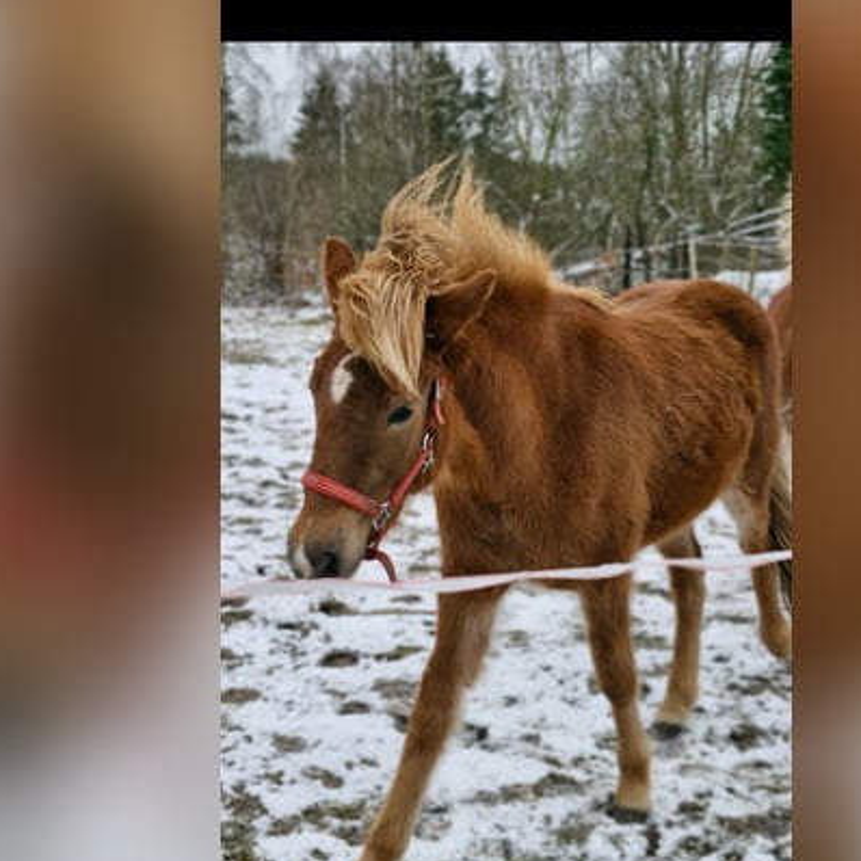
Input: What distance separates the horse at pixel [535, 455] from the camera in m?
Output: 2.74 metres from the camera.
